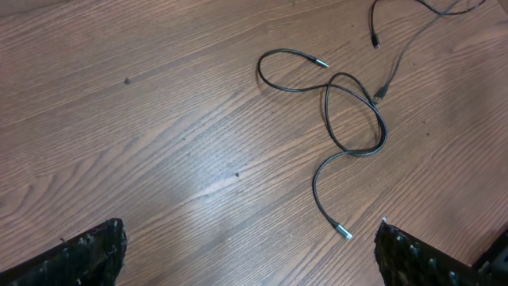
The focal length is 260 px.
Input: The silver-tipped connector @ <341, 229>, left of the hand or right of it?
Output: The answer is right.
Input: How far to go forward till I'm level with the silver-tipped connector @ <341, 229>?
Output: 252 mm forward.
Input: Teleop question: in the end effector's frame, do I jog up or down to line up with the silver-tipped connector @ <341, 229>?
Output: Go down.
